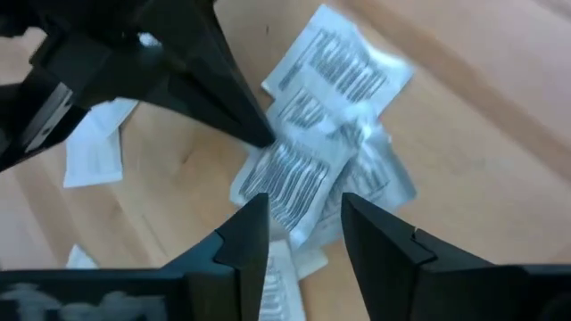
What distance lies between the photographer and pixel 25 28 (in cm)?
10.2

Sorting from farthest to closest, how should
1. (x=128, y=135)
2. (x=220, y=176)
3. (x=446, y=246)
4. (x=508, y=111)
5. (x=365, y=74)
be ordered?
(x=128, y=135) → (x=220, y=176) → (x=365, y=74) → (x=508, y=111) → (x=446, y=246)

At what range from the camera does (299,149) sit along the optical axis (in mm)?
140

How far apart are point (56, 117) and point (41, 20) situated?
50mm

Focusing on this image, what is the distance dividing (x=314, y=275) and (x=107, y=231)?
0.144 meters

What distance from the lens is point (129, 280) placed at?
3.4 cm

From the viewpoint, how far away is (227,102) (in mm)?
127

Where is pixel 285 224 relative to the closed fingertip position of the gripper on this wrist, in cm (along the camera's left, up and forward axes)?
(1.0, -1.2, 3.2)

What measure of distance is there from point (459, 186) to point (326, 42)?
8.6 cm

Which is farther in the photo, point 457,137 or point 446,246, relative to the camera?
point 457,137

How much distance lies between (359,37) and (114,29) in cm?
10.1

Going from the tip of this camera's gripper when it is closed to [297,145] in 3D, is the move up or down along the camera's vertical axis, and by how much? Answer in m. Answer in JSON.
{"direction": "up", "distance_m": 0.026}

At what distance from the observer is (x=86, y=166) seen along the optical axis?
20.5 centimetres

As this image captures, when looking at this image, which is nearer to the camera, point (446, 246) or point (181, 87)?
point (446, 246)

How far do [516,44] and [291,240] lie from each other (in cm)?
12.2

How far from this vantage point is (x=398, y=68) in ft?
0.410

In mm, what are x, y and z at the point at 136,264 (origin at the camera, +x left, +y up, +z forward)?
(91, -65, 180)

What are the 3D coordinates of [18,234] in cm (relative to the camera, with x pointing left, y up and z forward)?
(21.5, -5.9, 23.4)

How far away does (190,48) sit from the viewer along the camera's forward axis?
4.46 inches

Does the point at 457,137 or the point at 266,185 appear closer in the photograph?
the point at 457,137

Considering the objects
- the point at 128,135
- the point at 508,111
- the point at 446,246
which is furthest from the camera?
the point at 128,135

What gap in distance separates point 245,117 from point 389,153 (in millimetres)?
65

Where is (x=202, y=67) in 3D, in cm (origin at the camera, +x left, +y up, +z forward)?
(3.3, 3.8, 11.8)

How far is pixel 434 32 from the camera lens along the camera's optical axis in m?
0.121

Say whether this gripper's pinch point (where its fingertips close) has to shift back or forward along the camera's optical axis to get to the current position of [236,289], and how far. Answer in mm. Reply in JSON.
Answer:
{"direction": "back", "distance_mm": 50}

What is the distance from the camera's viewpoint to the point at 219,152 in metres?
0.160

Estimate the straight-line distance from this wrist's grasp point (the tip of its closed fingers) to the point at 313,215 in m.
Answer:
0.028
